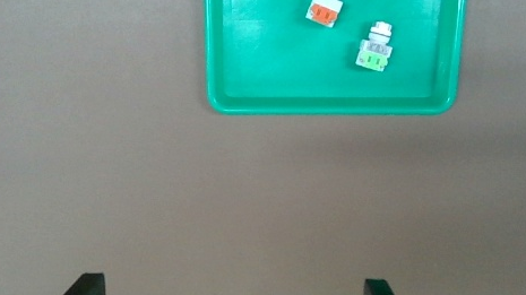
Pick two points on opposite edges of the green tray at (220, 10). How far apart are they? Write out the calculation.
Real span ≈ 33.6 cm
Opposite edges: (205, 14), (464, 14)
Span in the image = 464 - 205 = 259 px
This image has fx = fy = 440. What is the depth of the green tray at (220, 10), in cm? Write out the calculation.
Distance = focal length · real span / span in the image = 440 · 33.6 / 259 = 57.1 cm
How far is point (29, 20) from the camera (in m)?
0.602
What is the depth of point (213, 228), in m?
0.678
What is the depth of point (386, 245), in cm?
68.0
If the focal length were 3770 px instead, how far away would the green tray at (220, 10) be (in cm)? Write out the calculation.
Distance = focal length · real span / span in the image = 3770 · 33.6 / 259 = 489.1 cm
